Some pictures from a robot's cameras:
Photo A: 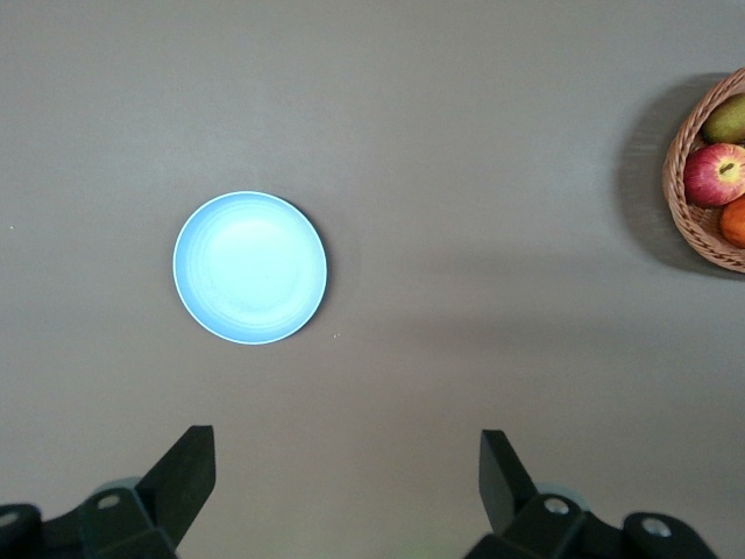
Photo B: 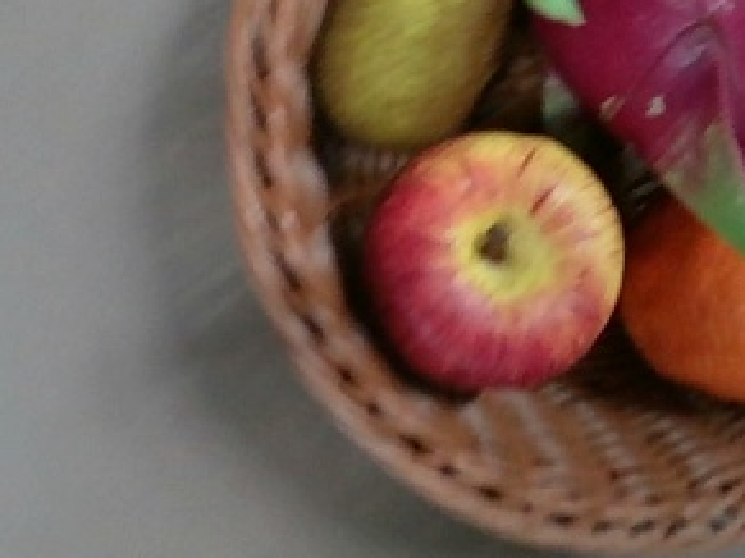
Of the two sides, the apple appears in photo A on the right.
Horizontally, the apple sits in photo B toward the right.
